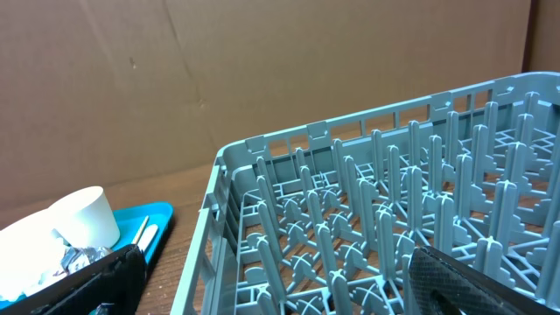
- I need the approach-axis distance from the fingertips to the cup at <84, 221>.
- 9.8in more.
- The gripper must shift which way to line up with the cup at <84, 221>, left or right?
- Left, as far as I can tell.
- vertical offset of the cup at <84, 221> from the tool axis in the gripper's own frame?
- Move the gripper 7.0in down.
